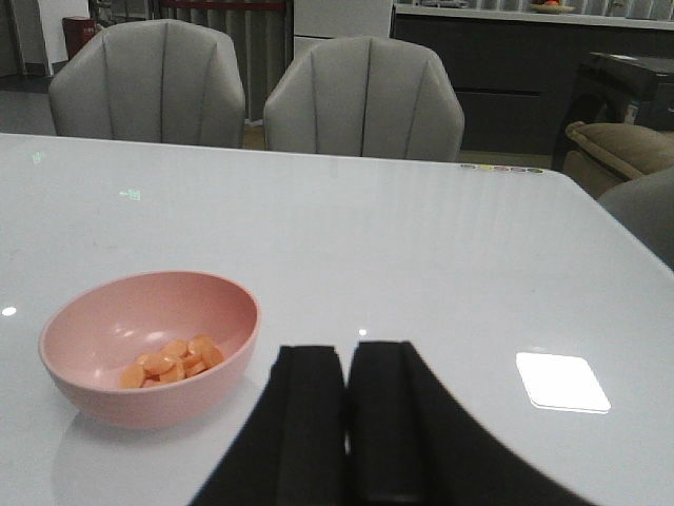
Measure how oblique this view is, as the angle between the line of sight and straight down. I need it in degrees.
63°.

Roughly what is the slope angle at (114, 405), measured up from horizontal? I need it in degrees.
76°.

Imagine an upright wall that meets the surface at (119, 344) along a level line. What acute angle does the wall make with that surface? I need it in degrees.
25°.

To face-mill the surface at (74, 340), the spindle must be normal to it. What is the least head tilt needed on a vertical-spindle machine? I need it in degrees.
53°.

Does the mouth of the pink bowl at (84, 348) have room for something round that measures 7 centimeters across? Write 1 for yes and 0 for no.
1

